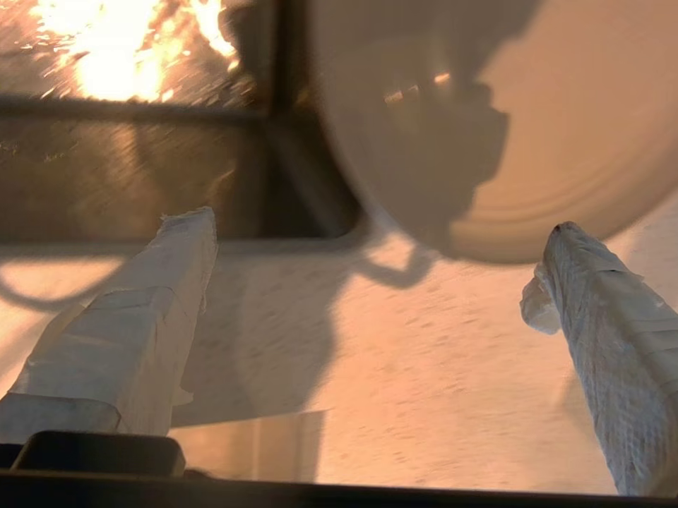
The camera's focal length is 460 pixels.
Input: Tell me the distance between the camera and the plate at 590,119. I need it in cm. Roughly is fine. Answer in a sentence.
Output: The distance between the lens and the plate at 590,119 is 21cm.
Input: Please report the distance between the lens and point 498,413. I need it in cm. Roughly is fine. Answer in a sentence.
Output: Point 498,413 appears at a camera distance of 29cm.
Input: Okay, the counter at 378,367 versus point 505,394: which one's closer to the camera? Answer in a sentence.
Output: Checking the counter at 378,367 against point 505,394, the one with less depth is the counter at 378,367.
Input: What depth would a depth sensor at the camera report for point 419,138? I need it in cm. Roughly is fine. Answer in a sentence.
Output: The z-distance from the camera to point 419,138 is 19cm.
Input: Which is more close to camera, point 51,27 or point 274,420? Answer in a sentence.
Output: In this photo, of point 51,27 and point 274,420, the one closer to the camera is point 51,27.
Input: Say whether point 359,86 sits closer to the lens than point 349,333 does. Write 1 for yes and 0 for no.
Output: 1
